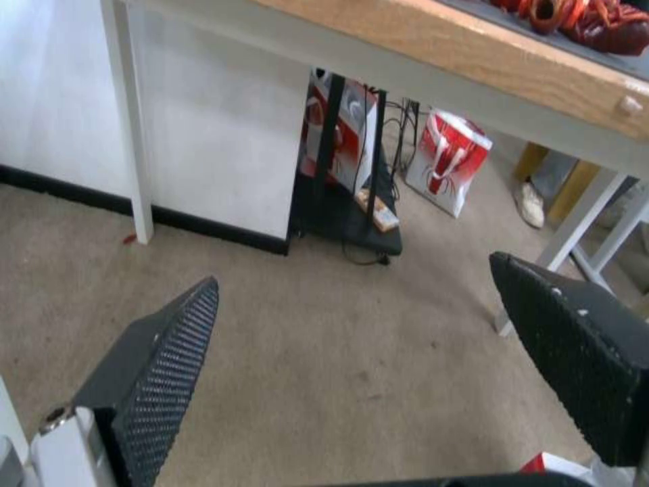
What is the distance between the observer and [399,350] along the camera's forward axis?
1.001m

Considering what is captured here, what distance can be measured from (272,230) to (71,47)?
2.089 feet

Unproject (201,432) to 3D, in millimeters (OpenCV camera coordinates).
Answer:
(-273, 302, 718)

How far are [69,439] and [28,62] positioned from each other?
112.4cm

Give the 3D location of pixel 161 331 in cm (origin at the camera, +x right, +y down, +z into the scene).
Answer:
(-4.4, 1.7, 8.7)

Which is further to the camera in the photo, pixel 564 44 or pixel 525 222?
pixel 525 222

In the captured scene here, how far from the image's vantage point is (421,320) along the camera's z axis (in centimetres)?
110.6

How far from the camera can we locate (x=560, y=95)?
204mm

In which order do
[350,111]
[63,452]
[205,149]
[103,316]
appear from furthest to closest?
[350,111] → [205,149] → [103,316] → [63,452]

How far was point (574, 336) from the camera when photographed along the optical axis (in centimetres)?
8.0

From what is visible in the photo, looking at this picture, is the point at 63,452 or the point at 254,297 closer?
the point at 63,452

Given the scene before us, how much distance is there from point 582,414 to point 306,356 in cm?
85.6

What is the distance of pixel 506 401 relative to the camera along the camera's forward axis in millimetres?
990

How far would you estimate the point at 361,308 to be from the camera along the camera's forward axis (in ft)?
3.508

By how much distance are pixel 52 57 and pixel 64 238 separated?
1.204 ft

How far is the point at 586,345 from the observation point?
0.076 metres

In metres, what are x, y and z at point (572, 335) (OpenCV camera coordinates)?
(0.061, 0.016, 0.081)

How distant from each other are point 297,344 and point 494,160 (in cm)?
185.4

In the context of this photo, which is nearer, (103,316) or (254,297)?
(103,316)

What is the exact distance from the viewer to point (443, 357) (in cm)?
103.1

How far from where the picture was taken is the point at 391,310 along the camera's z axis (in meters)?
1.095

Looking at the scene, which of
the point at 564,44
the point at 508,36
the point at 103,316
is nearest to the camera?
the point at 508,36

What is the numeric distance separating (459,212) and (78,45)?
1.542 meters
